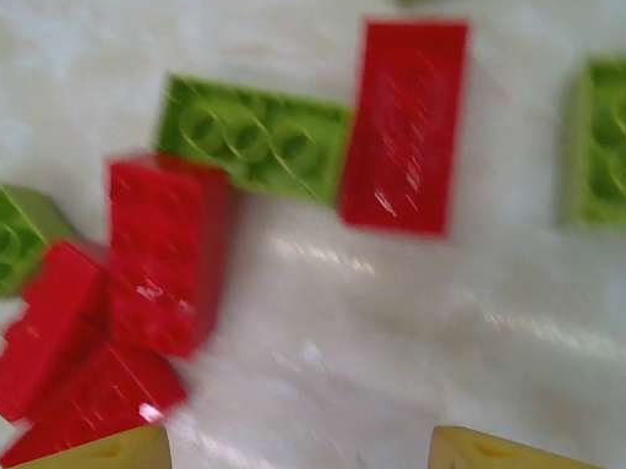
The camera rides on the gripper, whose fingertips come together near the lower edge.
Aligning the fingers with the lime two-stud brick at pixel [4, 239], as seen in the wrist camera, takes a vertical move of 0.2 inches up.
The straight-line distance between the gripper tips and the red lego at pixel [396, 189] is 3.2 inches.
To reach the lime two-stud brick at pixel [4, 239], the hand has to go left.
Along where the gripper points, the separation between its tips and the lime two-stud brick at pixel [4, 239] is 3.8 inches.
